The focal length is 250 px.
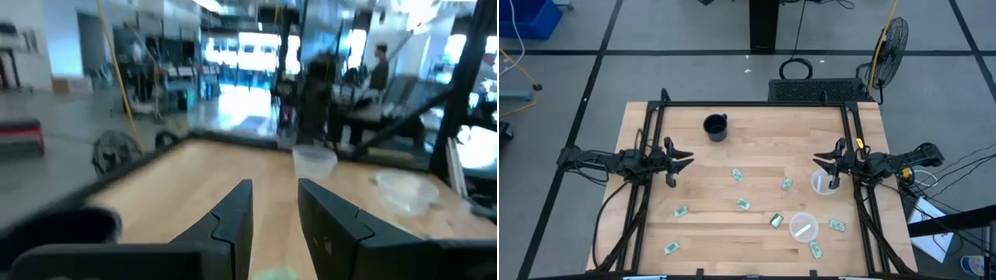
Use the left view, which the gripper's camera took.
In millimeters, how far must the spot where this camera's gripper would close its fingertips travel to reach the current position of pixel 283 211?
368

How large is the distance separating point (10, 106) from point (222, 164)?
578.7cm

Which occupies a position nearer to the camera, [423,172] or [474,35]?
[474,35]

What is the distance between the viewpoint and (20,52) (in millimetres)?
4441

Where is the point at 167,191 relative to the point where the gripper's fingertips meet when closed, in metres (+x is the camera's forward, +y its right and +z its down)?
(0.385, -0.174, 0.076)

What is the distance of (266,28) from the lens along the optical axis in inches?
187.02

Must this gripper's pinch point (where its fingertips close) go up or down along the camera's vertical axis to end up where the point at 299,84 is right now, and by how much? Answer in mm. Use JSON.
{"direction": "up", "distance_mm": 153}

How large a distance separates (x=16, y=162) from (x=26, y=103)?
3.043m

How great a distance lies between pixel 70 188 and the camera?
218.6 cm

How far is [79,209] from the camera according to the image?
26.9 cm

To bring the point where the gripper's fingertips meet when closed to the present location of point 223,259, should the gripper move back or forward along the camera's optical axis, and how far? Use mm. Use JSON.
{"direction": "back", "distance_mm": 62}

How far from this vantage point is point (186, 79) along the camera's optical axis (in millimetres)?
4763

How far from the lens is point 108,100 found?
5.289m

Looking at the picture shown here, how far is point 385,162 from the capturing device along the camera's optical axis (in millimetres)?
719

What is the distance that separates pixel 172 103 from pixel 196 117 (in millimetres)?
868

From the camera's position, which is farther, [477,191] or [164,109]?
[164,109]

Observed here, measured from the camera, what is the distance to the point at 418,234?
420 mm

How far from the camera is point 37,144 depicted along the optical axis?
2.839 m

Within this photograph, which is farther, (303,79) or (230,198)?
(303,79)

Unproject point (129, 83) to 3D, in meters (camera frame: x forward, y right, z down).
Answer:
(4.255, -2.064, -1.003)

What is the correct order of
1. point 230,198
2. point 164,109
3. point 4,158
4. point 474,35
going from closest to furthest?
point 230,198
point 474,35
point 4,158
point 164,109

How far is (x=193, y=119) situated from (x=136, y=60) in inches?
55.94

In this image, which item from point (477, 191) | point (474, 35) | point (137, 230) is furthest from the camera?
point (477, 191)

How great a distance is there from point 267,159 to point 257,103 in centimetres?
420.1

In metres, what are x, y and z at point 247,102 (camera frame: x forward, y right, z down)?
(4.865, -0.063, -0.779)

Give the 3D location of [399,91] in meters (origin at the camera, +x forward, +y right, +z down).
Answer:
(2.503, 1.495, -0.506)

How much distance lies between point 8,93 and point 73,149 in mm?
3386
